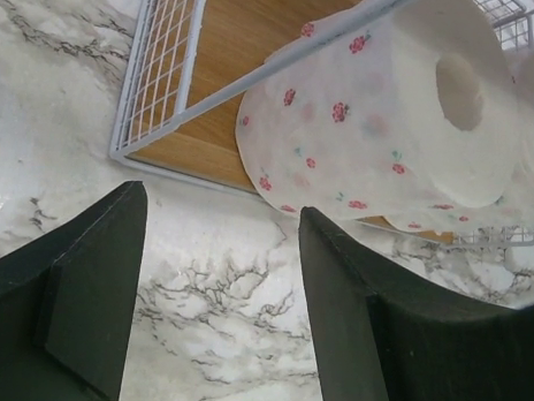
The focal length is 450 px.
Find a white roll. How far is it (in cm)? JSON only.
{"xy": [388, 122], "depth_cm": 19.1}
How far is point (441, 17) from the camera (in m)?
0.214
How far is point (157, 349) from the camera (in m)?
0.244
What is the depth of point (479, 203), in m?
0.206
